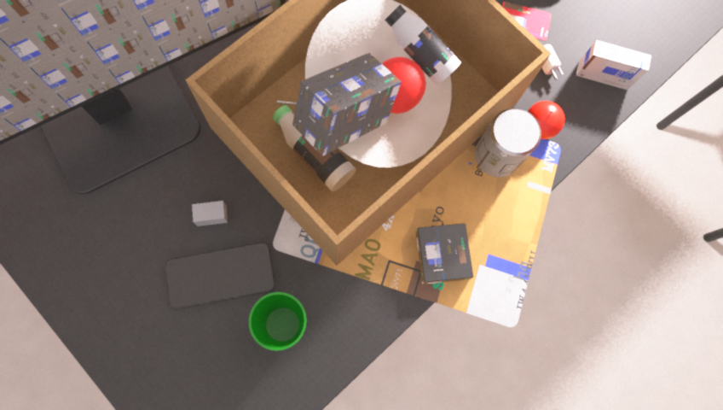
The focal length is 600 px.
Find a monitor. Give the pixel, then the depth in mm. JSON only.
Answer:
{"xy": [101, 60], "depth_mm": 795}

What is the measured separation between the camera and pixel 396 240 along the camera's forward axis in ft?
3.063

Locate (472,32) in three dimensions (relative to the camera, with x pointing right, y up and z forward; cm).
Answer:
(17.3, 26.7, 93.8)

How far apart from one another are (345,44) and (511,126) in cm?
26.5

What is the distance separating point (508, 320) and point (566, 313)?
0.971 meters

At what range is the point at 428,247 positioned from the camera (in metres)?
0.905

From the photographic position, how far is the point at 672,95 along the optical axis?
1.983 metres

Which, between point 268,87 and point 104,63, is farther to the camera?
point 268,87

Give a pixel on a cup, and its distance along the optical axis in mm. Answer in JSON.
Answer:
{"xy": [277, 321], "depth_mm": 892}

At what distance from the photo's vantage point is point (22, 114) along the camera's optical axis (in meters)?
0.809

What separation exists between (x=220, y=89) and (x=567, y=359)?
1.341 meters

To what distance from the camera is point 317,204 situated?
94.0 centimetres

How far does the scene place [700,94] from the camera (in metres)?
1.717

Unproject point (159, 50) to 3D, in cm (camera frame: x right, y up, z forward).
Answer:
(-28.1, 21.5, 84.3)

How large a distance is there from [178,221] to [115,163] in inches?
5.31

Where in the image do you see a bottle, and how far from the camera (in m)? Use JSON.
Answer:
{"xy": [422, 45], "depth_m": 0.827}

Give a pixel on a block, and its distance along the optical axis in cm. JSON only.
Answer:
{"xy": [210, 213], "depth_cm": 90.3}

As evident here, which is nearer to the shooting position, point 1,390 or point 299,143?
point 299,143

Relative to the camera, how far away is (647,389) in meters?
1.743

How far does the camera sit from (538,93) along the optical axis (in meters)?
1.007

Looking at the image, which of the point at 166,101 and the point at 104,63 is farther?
the point at 166,101
